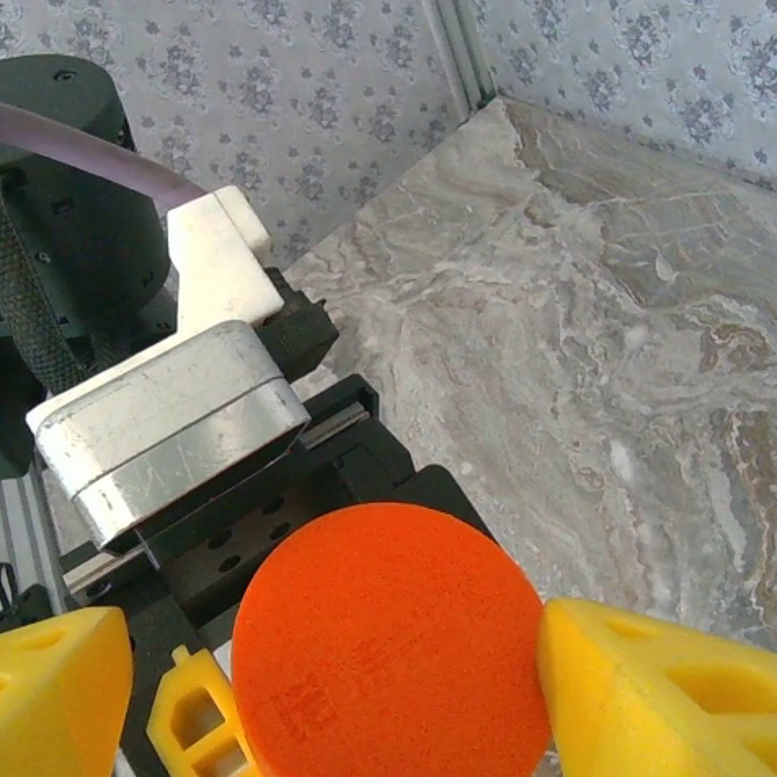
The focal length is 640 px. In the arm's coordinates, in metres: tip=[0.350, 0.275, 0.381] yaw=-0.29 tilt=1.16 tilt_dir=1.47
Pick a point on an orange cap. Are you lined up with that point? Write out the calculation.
Orange cap: pixel (387, 624)
Going straight down, the gripper lands at: (339, 637)
Error right in the image ~ 0.007 m
Error up in the image ~ 0.002 m
Image right, in the arm's axes = (cos(yaw), sin(yaw)) = (cos(-0.29), sin(-0.29)) = (0.958, -0.286)
Image up, in the arm's axes = (-sin(yaw), cos(yaw)) = (0.286, 0.958)
Move = error right * image right + error up * image up = 0.007 * (0.958, -0.286) + 0.002 * (0.286, 0.958) = (0.007, 0.000) m
Target = tip + move = (0.350, 0.275) + (0.007, 0.000) = (0.357, 0.275) m
Distance to move = sqrt(0.007**2 + 0.000**2) = 0.007 m
Lined up (within 0.02 m)? 0.007 < 0.02, so yes
